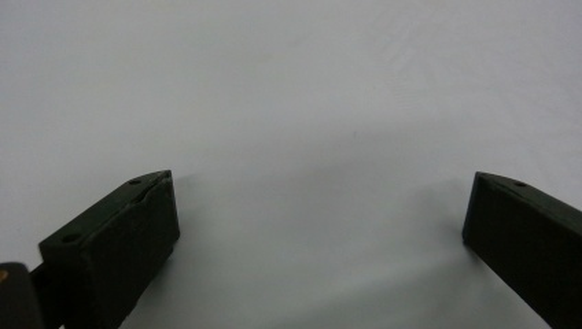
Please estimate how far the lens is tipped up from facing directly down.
about 26 degrees
